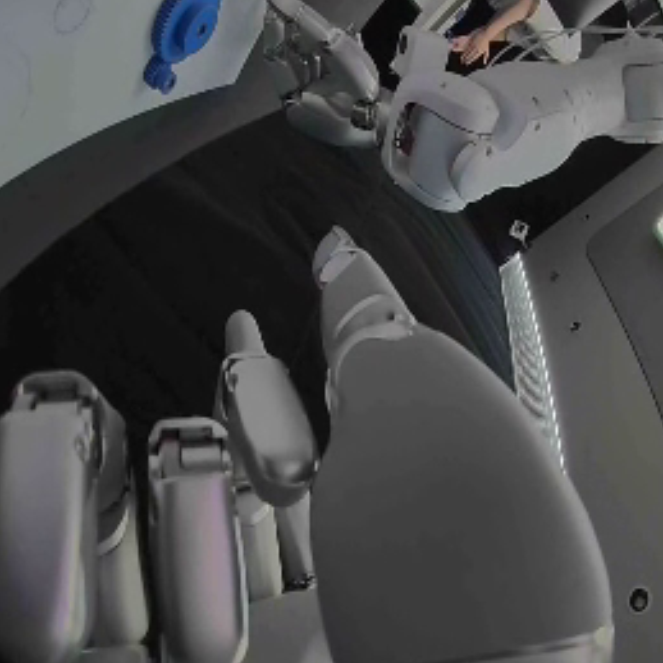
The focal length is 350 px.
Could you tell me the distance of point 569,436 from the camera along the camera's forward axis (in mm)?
1559

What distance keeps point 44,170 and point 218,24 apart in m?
0.176

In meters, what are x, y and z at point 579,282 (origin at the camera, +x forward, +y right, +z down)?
(2.127, 1.787, -0.330)

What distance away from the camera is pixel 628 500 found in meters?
1.129

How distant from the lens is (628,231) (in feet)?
6.410

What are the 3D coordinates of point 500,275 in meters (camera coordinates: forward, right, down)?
(2.985, 1.558, -0.447)

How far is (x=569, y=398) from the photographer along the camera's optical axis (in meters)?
1.694

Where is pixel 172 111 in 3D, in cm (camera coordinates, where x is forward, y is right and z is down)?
(31.9, -16.4, -18.9)

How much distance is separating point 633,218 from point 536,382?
4.421ft

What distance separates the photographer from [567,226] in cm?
258.0

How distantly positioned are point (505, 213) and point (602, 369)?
1617mm

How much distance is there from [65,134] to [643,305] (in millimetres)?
2461

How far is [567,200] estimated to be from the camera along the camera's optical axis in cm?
264.2

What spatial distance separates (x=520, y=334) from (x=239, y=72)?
8.157ft

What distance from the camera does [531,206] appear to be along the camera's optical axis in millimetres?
2767

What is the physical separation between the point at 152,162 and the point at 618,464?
1.924 metres

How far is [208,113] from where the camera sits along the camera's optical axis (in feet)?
1.313

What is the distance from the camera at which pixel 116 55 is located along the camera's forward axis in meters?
0.181
